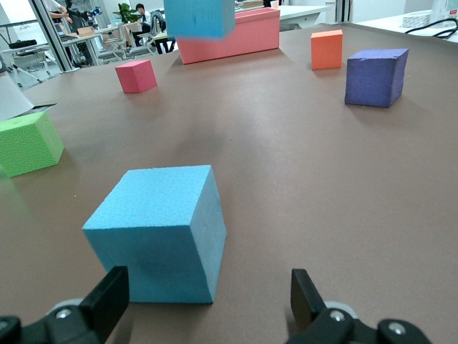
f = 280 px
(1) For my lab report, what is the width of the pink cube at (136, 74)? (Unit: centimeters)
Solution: Width-wise, the pink cube at (136, 74) comes in at 8 cm.
